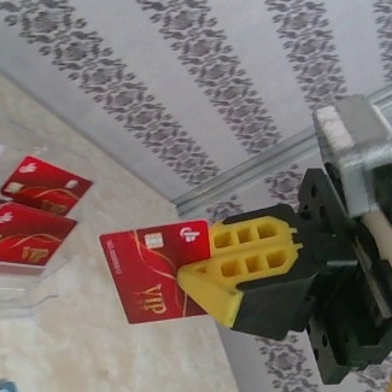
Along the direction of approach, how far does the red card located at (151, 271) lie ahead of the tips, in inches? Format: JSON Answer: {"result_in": 5.7}
